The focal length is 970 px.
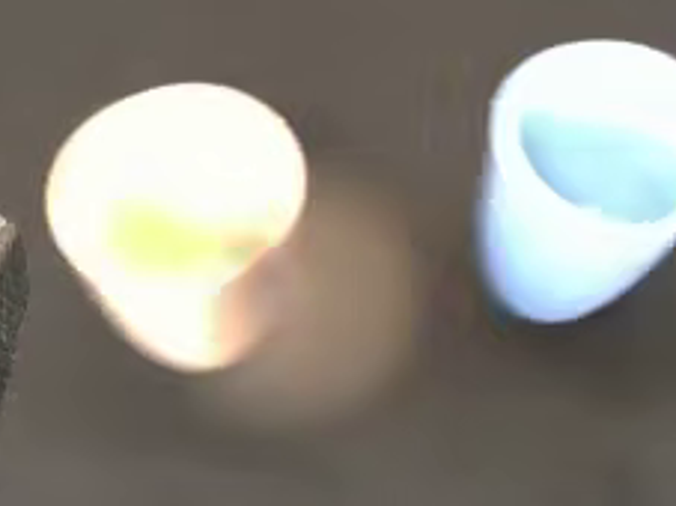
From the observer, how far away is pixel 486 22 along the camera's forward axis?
0.489m

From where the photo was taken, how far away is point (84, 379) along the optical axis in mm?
397

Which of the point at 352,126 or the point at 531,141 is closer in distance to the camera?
the point at 531,141

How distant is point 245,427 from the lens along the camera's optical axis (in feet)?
1.273

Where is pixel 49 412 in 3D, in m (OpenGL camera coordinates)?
(-0.119, -0.066, -0.389)

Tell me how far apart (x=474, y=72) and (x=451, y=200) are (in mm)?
73

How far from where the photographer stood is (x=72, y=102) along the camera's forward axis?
464 millimetres

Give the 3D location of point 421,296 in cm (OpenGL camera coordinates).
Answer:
(3.6, -1.9, -41.8)

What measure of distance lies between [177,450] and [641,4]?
0.317m

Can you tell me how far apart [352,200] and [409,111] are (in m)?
0.056

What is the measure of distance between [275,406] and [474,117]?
0.559ft

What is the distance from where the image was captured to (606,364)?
0.405 meters

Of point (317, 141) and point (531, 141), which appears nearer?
point (531, 141)

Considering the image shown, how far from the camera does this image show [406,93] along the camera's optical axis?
18.42 inches

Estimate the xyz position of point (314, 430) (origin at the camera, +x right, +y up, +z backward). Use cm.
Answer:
(-1.0, -7.2, -38.8)

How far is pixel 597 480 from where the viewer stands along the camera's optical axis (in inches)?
15.01

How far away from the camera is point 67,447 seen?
382mm

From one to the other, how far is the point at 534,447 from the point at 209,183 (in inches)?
6.55

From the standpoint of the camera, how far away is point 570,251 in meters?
0.346

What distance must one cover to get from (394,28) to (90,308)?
20.5 cm

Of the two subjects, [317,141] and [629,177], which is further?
[317,141]
